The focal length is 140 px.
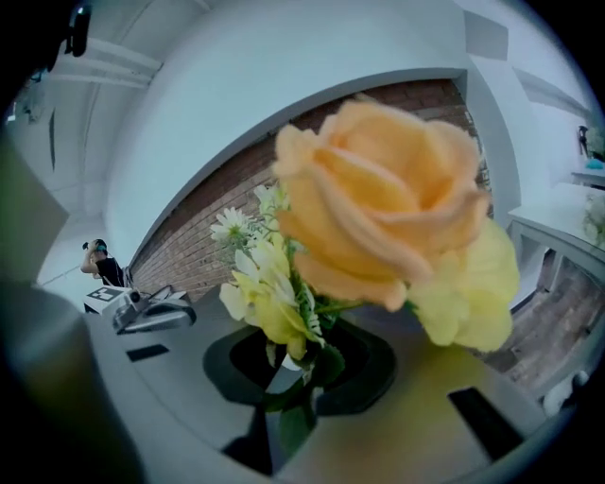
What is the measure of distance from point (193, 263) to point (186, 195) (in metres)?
0.573

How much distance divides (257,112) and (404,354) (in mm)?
849

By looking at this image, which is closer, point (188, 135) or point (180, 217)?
point (188, 135)

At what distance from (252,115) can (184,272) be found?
4.552 feet

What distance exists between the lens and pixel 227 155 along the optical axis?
0.593m

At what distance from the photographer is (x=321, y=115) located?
514 millimetres

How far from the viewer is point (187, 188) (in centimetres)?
69.0

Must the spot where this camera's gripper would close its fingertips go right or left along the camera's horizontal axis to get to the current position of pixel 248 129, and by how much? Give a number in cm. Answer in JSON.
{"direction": "left", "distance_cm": 21.5}

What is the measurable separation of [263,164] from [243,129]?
0.641 feet

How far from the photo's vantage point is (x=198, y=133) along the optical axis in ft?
1.721

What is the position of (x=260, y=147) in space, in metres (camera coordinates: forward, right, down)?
(0.621, -0.207, -0.451)

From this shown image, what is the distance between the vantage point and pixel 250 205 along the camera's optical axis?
28.75 inches

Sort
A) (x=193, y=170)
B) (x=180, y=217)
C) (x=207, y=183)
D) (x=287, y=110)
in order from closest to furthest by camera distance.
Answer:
1. (x=287, y=110)
2. (x=193, y=170)
3. (x=207, y=183)
4. (x=180, y=217)

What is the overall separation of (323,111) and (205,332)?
3.530 ft

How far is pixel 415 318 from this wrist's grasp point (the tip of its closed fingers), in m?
0.304

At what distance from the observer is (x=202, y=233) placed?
2.890 ft

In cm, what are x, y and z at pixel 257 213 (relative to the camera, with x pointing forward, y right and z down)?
(73.3, -23.8, -13.7)

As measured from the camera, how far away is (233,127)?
486 millimetres

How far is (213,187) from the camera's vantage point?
0.751 m

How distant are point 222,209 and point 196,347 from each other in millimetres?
711

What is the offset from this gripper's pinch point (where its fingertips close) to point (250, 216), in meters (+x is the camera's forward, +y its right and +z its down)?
(0.641, -0.273, -0.178)

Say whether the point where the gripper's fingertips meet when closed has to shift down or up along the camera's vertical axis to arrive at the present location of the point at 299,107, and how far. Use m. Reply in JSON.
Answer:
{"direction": "up", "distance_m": 0.574}

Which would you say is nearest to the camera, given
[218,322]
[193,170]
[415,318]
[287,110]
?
[415,318]

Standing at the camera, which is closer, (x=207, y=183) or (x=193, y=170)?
(x=193, y=170)

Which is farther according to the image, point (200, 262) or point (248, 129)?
point (200, 262)

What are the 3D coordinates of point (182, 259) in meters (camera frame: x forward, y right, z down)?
(1.048, -1.067, 0.185)

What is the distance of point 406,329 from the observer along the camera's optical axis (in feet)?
0.730
